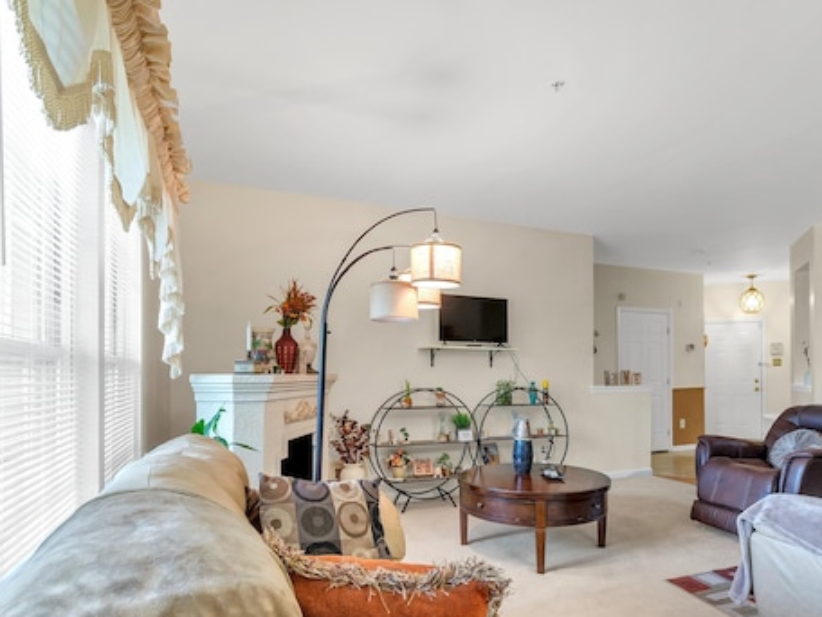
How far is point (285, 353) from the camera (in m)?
3.604
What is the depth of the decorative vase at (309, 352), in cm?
390.4
